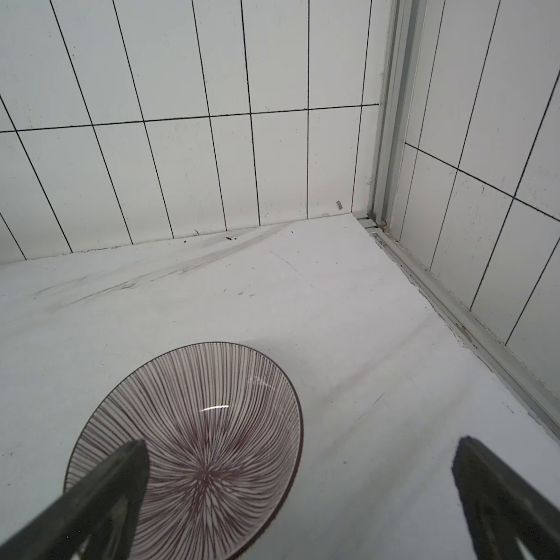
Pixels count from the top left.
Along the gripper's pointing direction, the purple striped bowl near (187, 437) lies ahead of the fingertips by 75 mm.
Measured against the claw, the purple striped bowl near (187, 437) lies left.
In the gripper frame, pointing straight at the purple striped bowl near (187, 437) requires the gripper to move down.
